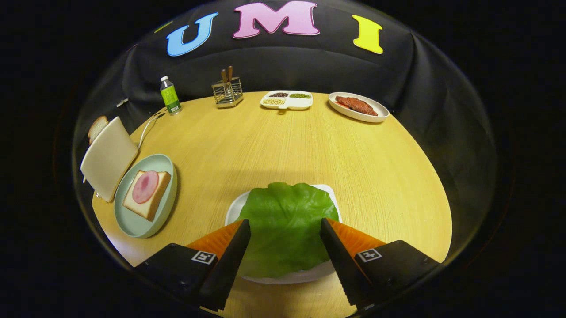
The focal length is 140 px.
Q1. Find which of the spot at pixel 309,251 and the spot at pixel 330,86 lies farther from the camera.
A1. spot at pixel 330,86

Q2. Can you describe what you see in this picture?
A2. Two gripper fingers reach toward a green leaf on a white dish, on a wooden table with other food, a bottle and a utensil holder, below colourful letters on a dark backdrop.

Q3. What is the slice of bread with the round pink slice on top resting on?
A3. A pale green plate.

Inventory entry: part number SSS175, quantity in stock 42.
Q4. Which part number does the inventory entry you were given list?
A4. The part number listed is SSS175.

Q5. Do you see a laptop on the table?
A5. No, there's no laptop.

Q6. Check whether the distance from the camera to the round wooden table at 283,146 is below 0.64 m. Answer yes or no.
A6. Yes

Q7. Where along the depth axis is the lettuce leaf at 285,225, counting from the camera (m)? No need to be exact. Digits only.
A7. 0.14

